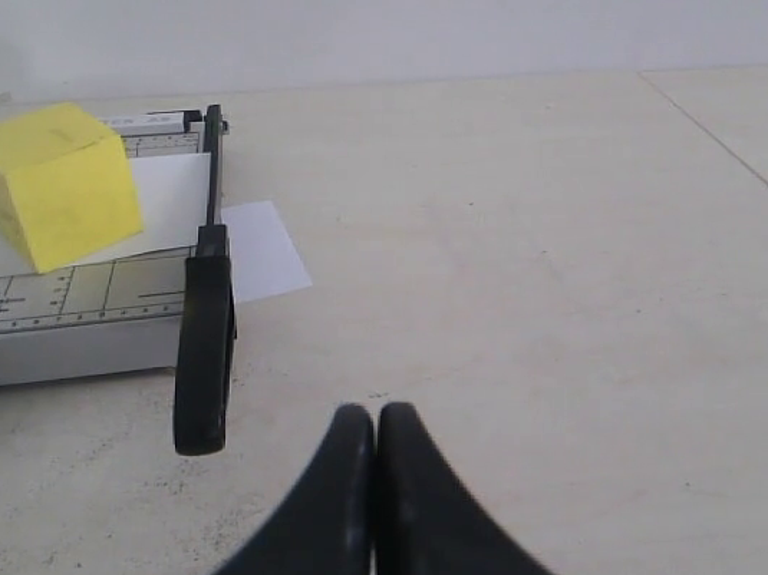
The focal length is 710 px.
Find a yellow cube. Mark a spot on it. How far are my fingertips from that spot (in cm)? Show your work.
Where the fingertips would meet: at (376, 453), depth: about 12.0 cm
Yellow cube: at (52, 167), depth: about 35.4 cm
Ahead = object depth - fingertip depth = 35.4 - 12.0 = 23.4 cm
Right of the fingertips: about -16.2 cm
Down from the fingertips: about -8.1 cm
Straight-line distance = sqrt(ahead^2 + right^2 + down^2) = sqrt(23.4^2 + (-16.2)^2 + (-8.1)^2) = 29.6 cm
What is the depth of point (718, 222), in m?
0.482
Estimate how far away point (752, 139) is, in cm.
58.0
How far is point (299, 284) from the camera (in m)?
0.432
